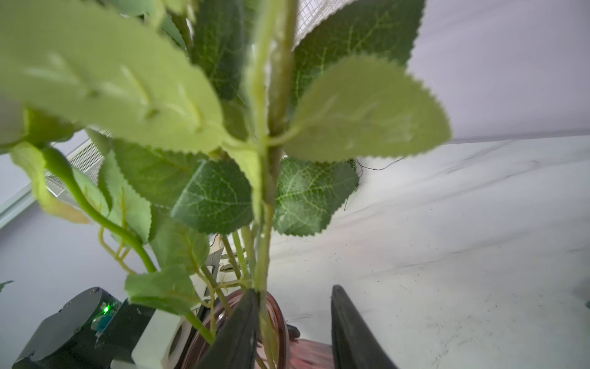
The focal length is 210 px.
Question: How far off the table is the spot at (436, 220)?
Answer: 0.0 cm

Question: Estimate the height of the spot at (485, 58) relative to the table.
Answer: 13.3 cm

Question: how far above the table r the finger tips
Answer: 26.7 cm

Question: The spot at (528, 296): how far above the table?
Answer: 0.0 cm

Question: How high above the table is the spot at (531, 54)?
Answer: 12.1 cm

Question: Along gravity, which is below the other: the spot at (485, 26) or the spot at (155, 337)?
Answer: The spot at (485, 26)

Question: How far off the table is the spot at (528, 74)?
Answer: 9.1 cm

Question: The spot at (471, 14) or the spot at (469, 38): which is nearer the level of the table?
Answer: The spot at (469, 38)

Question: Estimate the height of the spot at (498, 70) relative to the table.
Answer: 10.9 cm

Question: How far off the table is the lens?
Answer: 35.2 cm

